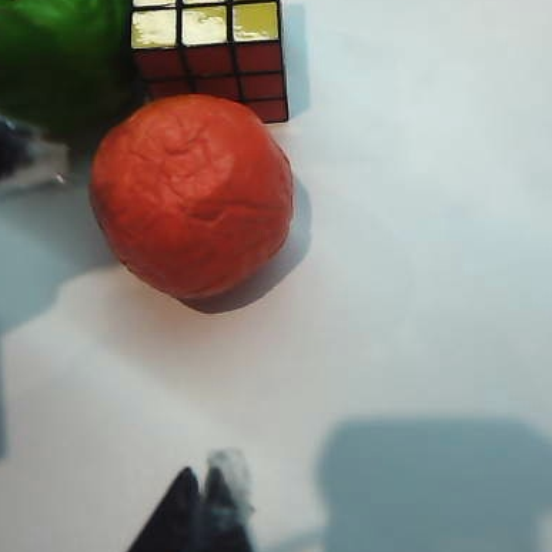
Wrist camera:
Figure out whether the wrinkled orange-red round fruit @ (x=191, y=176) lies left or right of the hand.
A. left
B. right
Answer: A. left
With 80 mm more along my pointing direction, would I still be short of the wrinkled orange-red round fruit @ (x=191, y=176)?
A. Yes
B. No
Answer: A. Yes
